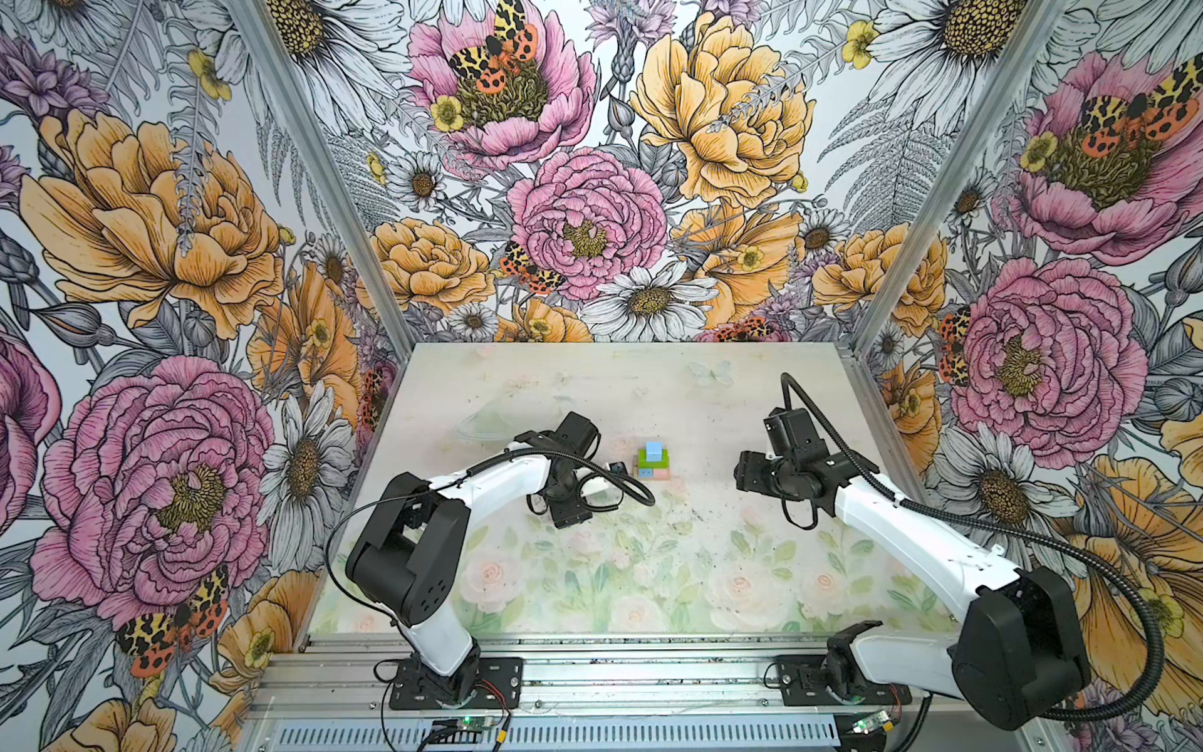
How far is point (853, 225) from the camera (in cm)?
102.0
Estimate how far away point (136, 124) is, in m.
0.55
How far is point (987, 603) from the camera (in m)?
0.42
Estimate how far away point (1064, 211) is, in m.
0.72
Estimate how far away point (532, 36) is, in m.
0.76
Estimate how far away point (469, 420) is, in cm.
108.7
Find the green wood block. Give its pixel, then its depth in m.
(642, 462), 0.949 m
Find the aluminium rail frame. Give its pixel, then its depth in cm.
(606, 675), 77.9 cm
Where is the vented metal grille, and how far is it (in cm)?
(291, 735), 71.0 cm
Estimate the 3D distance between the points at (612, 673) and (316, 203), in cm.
99.6
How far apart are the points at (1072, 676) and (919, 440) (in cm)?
69.4
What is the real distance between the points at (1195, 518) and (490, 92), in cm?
114.8
